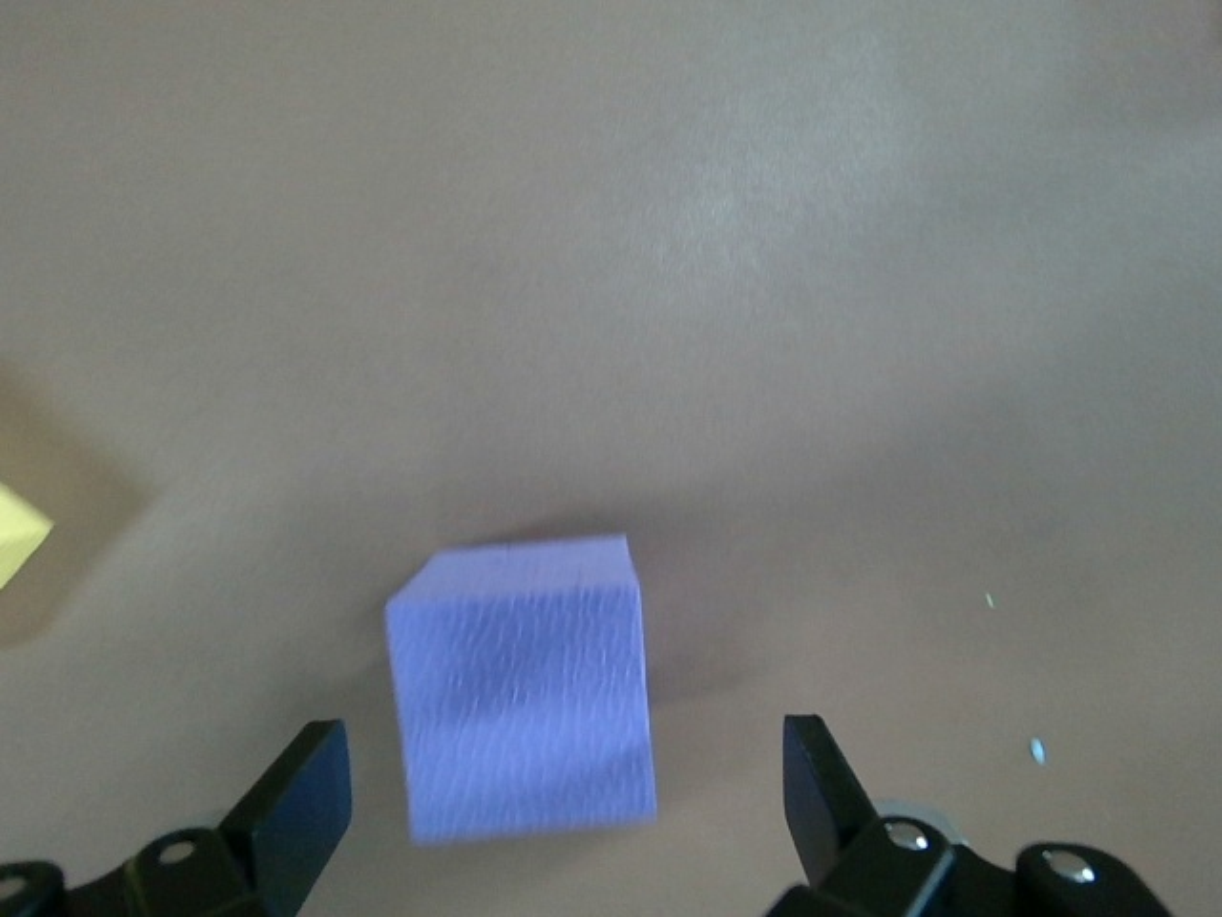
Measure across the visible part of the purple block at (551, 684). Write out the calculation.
Real span ≈ 5.8 cm
Opposite edges: (398, 701), (643, 675)
Span in pixels = √((643 - 398)² + (701 - 675)²) = 246 px
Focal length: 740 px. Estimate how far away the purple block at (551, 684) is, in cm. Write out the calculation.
Distance from the camera = focal length × real span / span in pixels = 740 × 5.8 / 246 = 17.4 cm
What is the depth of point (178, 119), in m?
0.21
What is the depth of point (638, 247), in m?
0.22
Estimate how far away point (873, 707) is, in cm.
24.2
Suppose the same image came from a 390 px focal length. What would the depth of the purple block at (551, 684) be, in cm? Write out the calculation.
Distance from the camera = focal length × real span / span in pixels = 390 × 5.8 / 246 = 9.2 cm
